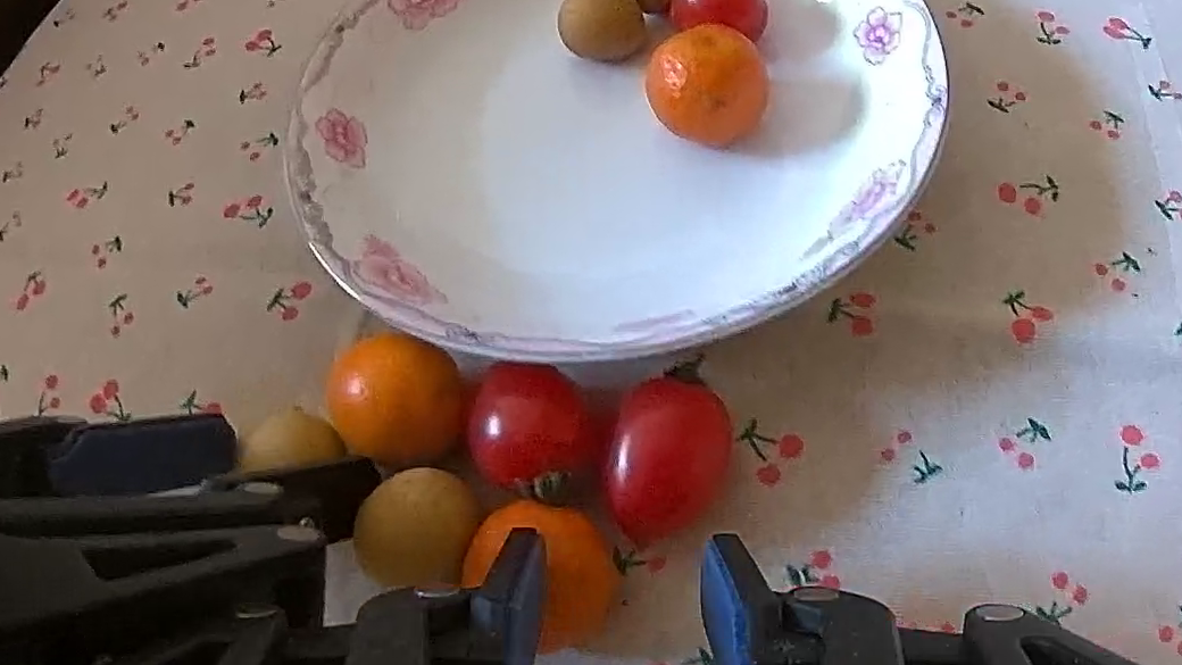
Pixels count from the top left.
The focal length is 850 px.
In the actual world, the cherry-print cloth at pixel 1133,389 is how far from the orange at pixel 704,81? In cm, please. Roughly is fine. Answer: Roughly 14 centimetres.
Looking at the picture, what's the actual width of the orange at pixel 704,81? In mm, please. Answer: About 33 millimetres across.
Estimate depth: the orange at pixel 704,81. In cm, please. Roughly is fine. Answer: Roughly 21 centimetres from the viewpoint.
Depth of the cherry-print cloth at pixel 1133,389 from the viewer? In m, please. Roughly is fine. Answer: Somewhere near 0.19 metres.
